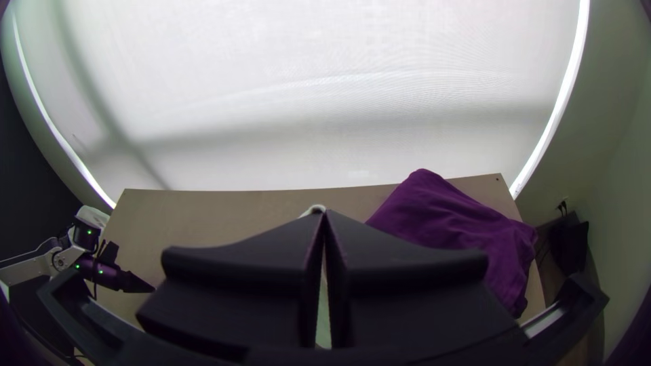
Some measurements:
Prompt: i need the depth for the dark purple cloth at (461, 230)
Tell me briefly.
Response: I'd say 30.4 cm.

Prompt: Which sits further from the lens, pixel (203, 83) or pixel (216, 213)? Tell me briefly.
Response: pixel (216, 213)

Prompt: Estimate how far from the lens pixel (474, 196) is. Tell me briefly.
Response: Roughly 43.6 cm from the viewpoint.

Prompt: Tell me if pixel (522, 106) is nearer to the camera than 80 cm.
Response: yep

